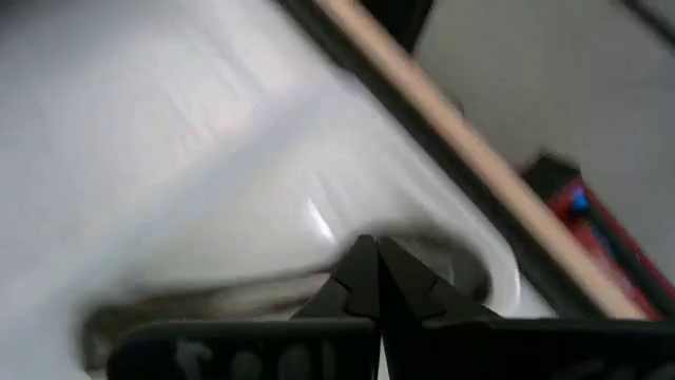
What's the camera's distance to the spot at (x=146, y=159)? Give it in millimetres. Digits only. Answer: 221
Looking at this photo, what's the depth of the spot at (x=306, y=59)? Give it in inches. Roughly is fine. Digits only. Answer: 9
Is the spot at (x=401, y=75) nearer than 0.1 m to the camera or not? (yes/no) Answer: no
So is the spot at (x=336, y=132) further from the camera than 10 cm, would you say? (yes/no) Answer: yes
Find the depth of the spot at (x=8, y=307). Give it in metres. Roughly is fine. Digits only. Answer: 0.20
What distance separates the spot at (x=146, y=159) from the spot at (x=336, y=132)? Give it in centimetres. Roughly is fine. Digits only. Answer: 12
